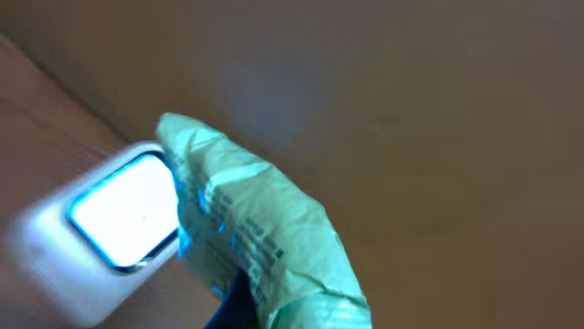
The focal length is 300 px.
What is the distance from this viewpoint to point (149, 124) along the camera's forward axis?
32.9 cm

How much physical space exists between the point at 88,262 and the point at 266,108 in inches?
6.87

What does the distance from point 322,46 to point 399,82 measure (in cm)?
5.8

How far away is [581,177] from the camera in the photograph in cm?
18.6

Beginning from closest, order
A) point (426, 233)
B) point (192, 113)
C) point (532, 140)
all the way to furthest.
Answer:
point (532, 140)
point (426, 233)
point (192, 113)

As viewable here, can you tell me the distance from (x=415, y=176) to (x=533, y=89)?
9.2 centimetres

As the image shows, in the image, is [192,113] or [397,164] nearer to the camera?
[397,164]

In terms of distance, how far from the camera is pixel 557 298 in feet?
0.791

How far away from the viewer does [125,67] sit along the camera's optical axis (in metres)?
0.300

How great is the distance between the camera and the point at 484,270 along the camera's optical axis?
0.254m

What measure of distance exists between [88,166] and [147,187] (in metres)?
0.104

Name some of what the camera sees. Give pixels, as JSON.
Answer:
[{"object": "green pouch", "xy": [260, 232]}]

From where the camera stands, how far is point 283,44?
0.218 metres

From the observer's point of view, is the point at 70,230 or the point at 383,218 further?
the point at 383,218

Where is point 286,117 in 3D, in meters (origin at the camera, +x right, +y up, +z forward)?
(-0.003, 0.039, 0.251)

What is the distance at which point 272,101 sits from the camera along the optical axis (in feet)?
0.815

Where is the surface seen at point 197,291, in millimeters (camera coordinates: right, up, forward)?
(-91, -127, 291)

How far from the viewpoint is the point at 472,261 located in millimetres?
254
